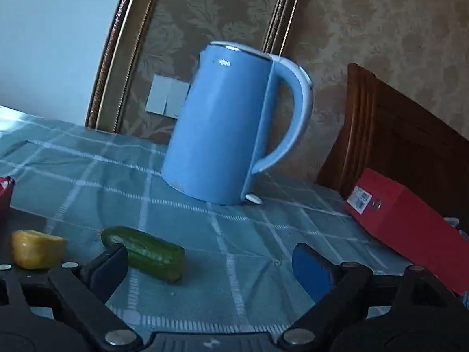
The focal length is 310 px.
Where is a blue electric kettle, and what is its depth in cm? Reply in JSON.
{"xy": [226, 128], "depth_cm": 42.9}
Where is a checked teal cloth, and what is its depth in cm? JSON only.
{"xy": [234, 230], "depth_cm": 38.4}
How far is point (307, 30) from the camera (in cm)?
75.1
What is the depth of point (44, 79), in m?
0.649
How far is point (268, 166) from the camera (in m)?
0.439
